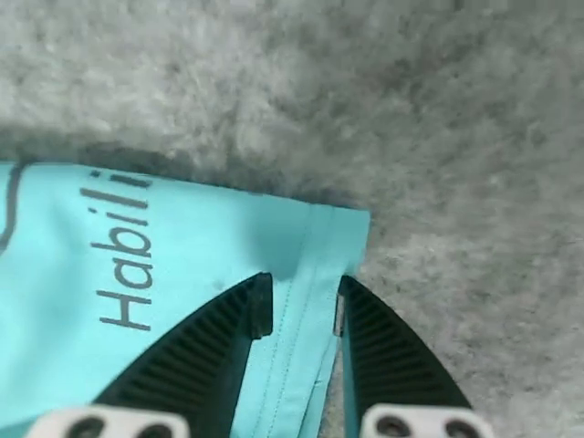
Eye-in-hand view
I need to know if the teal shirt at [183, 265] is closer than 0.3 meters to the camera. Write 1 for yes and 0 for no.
1
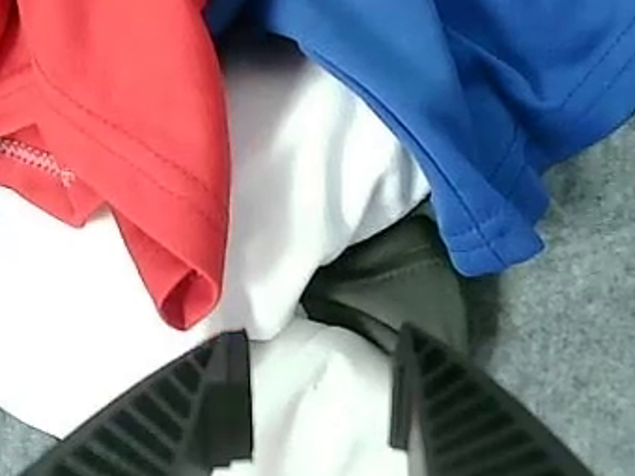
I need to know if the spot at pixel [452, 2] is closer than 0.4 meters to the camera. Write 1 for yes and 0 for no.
1
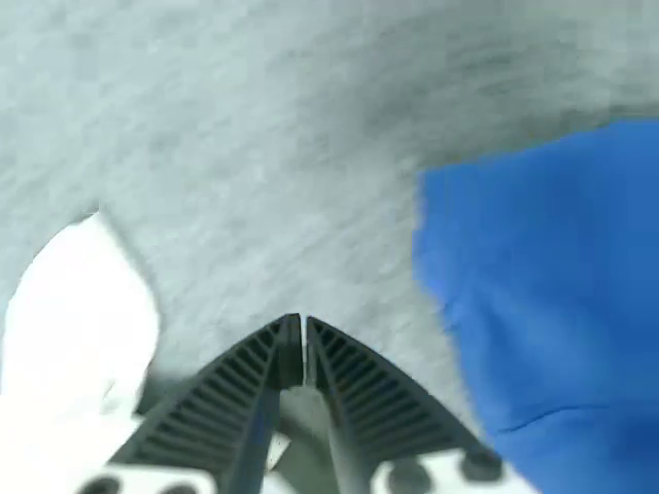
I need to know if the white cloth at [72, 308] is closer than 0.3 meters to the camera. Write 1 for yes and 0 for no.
1
